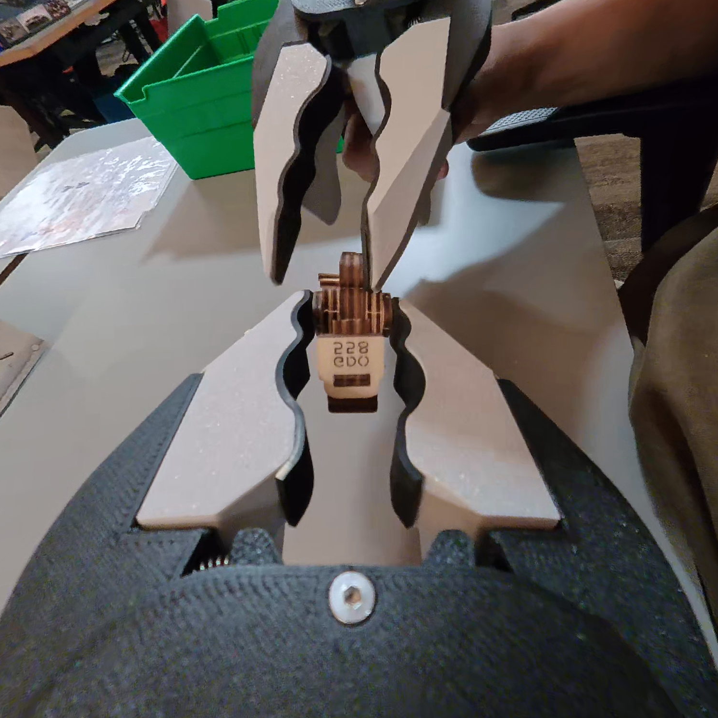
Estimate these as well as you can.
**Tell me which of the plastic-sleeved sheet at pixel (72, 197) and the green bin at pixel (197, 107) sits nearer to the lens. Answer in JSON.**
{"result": "green bin"}

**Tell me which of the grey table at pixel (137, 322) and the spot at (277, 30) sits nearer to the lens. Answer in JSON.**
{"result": "spot at (277, 30)"}

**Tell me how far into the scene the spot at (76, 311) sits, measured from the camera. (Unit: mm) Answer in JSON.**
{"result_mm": 356}

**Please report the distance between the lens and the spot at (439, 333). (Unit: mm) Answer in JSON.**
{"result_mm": 110}

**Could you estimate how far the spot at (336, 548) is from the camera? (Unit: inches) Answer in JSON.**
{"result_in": 7.6}

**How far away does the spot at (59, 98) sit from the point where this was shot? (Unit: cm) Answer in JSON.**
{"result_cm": 205.7}

